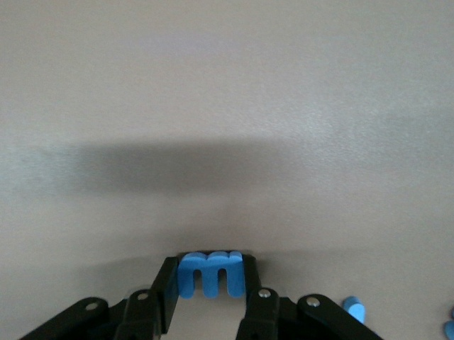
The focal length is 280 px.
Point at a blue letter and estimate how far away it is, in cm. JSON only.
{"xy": [211, 273], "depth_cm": 14.7}
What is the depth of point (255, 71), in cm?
14.7
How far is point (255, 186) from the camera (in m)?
0.152
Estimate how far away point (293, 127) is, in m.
0.148
